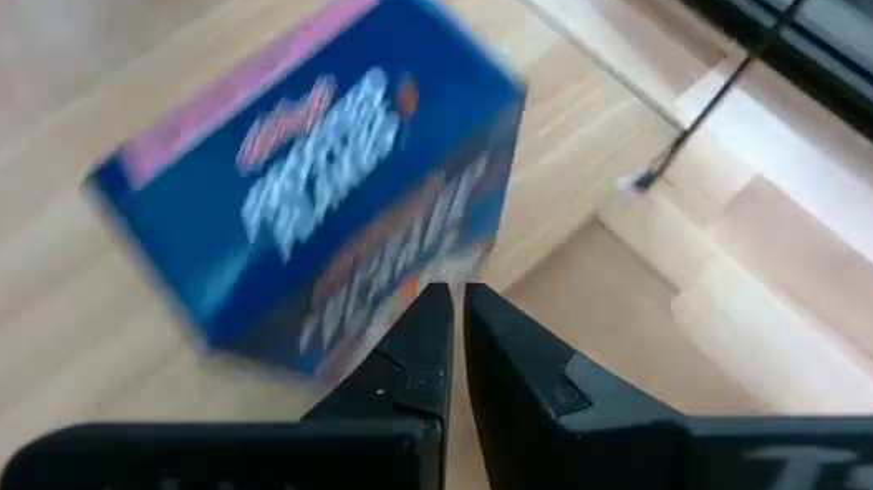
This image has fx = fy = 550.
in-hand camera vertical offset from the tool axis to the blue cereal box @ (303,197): Up 3 cm
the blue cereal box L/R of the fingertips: Left
